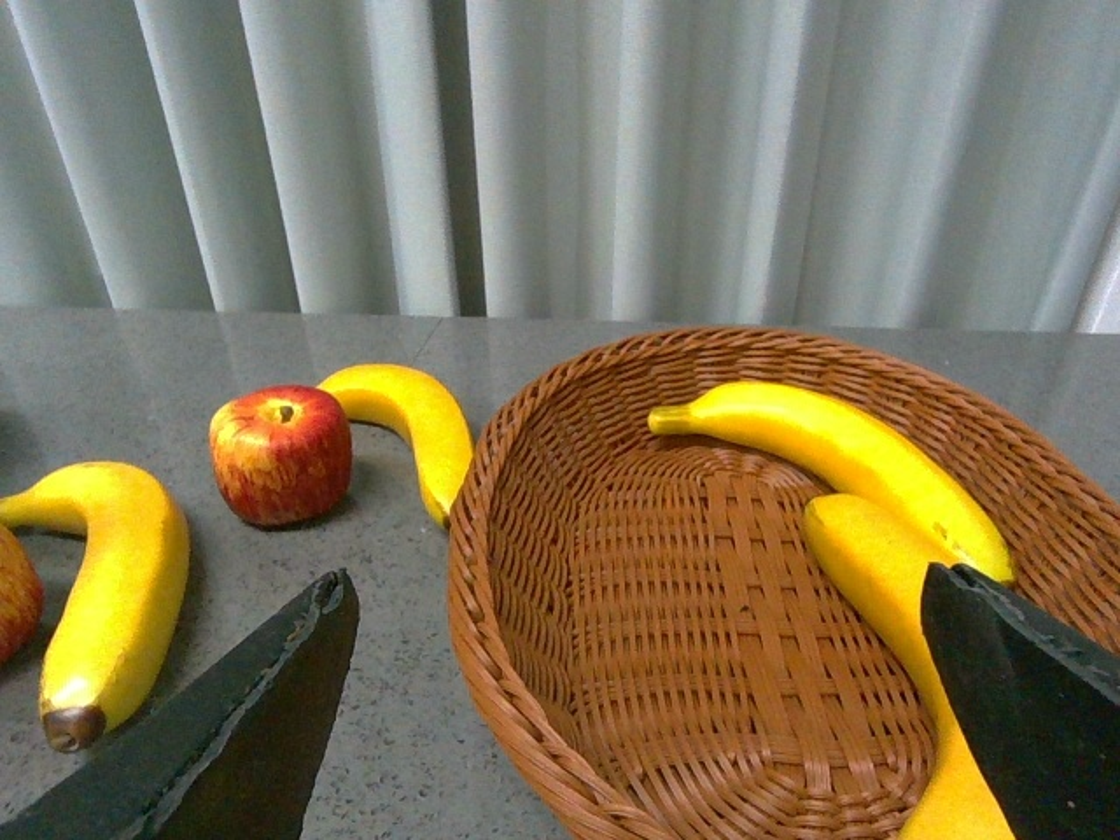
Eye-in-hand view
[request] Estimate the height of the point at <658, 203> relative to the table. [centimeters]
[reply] 10.0 centimetres
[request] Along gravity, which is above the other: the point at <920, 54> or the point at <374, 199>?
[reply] the point at <920, 54>
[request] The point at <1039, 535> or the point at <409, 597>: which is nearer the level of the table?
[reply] the point at <409, 597>
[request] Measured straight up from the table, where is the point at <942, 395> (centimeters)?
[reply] 6.6 centimetres
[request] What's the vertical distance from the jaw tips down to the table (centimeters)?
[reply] 15.9 centimetres
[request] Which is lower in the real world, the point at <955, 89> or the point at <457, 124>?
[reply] the point at <457, 124>
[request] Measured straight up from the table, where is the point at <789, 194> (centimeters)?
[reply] 11.0 centimetres
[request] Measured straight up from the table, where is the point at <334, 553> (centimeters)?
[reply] 0.0 centimetres
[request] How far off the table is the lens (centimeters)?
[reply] 22.9 centimetres
